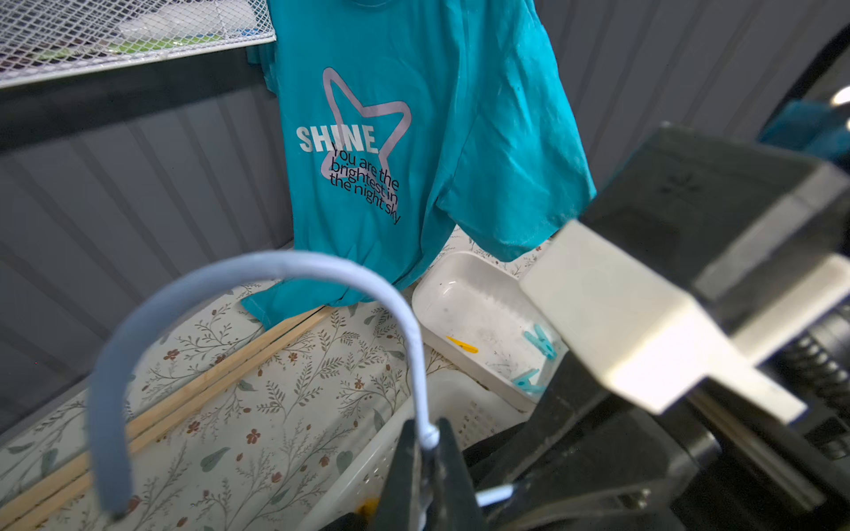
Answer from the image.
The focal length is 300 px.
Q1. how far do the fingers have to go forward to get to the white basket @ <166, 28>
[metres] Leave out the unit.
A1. 0.286

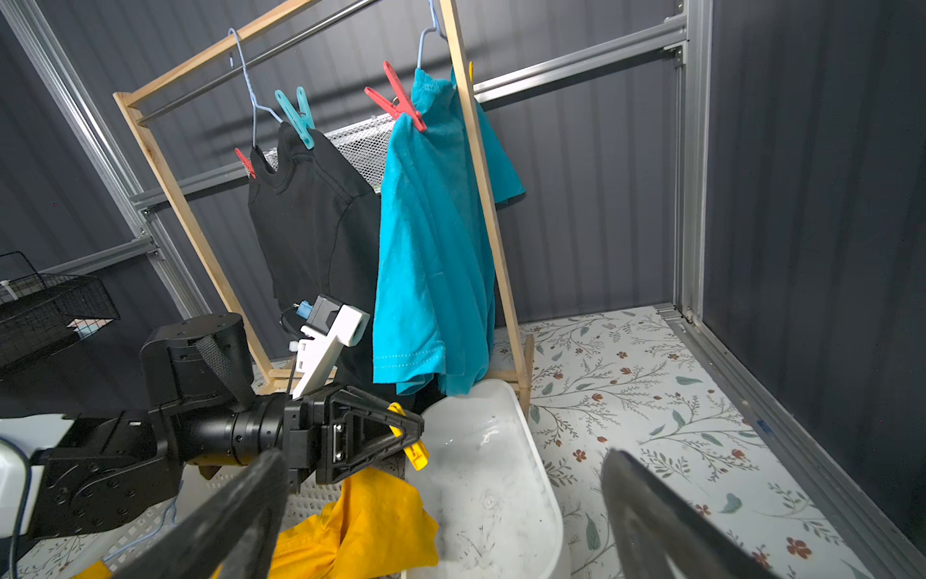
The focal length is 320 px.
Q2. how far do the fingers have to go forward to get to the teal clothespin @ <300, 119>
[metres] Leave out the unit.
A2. 0.320

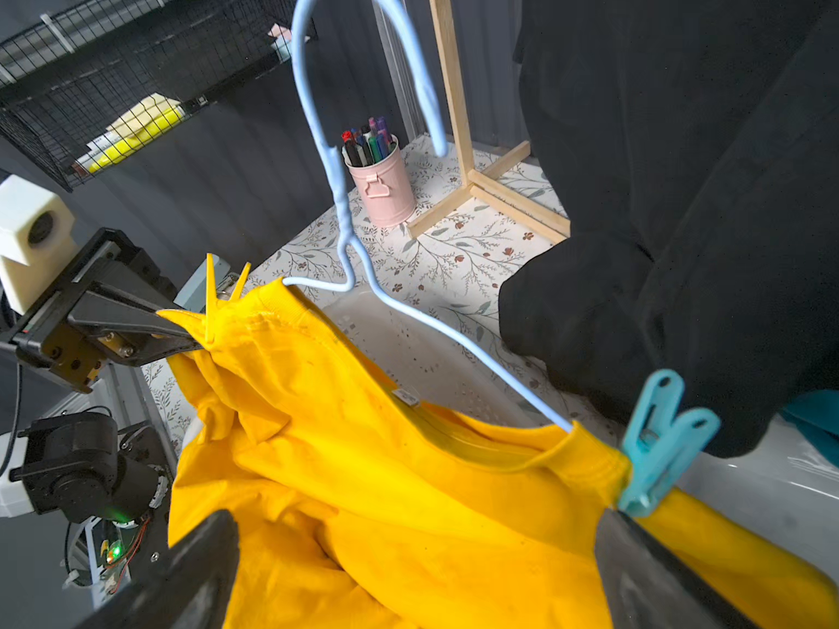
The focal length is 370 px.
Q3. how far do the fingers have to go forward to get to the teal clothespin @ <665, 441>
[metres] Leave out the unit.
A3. 0.033

